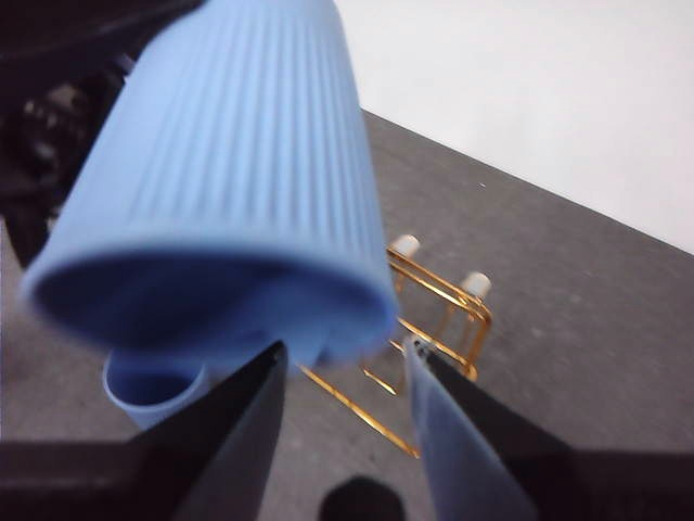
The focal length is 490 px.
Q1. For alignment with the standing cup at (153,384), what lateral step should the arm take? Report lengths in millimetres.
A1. 192 millimetres left

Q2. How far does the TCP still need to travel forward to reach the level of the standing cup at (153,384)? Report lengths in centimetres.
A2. about 27.8 centimetres

